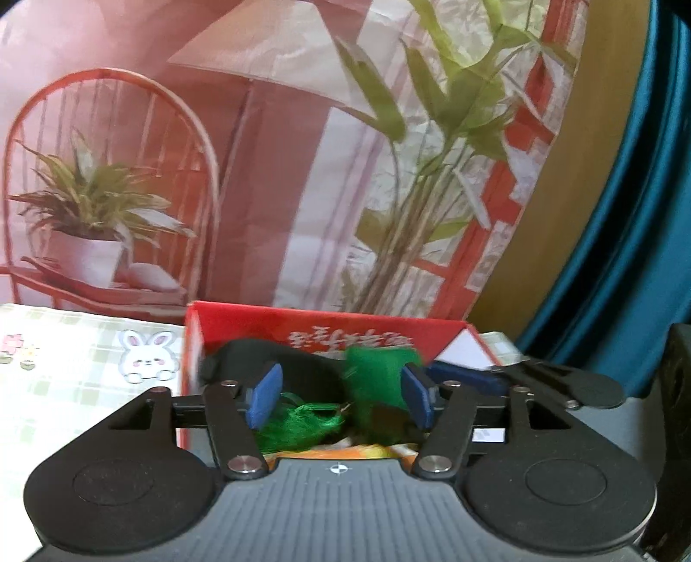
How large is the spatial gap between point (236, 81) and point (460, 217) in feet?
1.29

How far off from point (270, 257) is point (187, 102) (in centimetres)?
25.6

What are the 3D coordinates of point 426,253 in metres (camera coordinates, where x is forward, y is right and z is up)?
(0.522, 0.144, 0.064)

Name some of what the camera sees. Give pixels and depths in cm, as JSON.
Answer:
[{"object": "red box", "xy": [328, 322], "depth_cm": 29.5}]

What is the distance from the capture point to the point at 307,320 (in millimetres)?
286

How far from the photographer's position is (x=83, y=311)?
0.43 metres

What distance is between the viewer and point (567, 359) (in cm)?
64.3

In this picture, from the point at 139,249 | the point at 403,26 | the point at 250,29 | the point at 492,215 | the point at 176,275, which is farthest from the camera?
the point at 492,215

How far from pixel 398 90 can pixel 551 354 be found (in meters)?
0.71

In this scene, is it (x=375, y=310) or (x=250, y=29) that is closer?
(x=250, y=29)

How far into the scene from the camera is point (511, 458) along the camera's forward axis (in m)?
0.06

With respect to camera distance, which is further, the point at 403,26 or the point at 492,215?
the point at 492,215

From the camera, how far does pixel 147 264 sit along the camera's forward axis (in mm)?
429

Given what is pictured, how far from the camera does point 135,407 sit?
0.08 metres

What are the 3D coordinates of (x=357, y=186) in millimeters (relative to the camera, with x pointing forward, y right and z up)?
(439, 25, 148)

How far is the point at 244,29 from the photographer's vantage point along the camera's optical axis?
283 millimetres

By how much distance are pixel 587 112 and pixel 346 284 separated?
0.61 m

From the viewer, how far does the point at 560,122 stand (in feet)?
1.37
